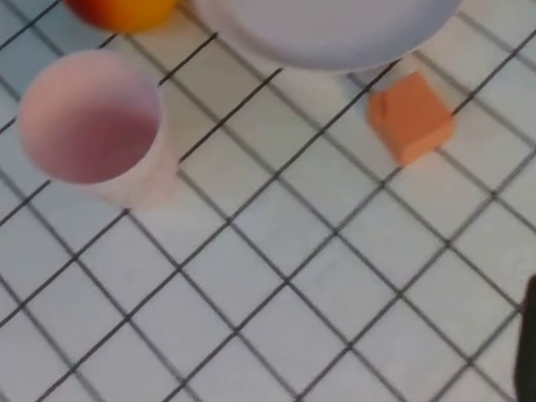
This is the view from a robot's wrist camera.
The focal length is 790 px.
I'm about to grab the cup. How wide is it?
0.078 m.
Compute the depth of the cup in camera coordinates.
0.443 m.
